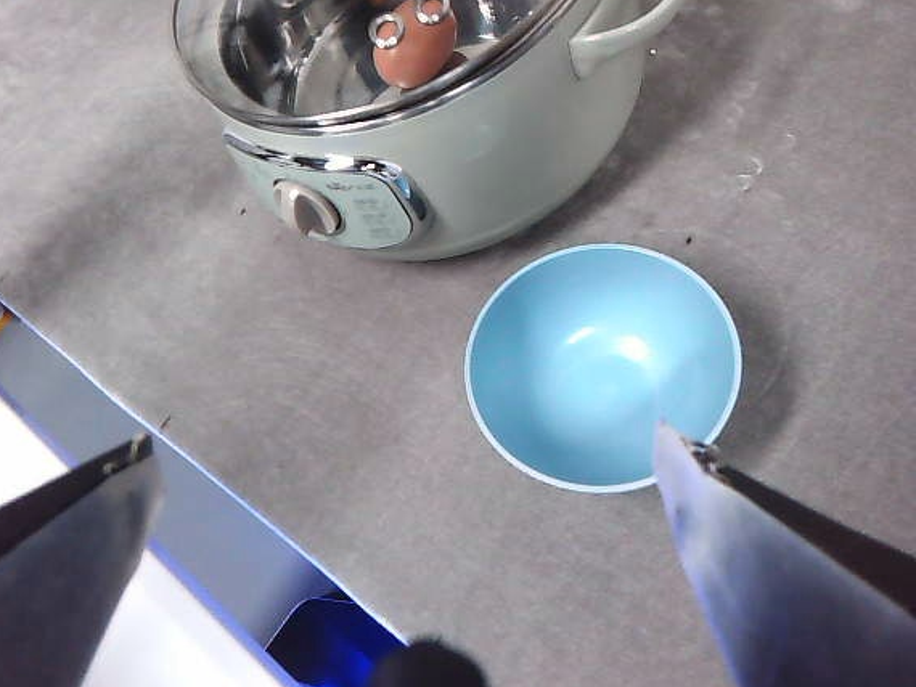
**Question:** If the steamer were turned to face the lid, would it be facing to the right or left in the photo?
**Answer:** Left.

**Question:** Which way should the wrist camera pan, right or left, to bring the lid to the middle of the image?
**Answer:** Left.

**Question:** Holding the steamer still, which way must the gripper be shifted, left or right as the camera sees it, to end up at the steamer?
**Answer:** Right.

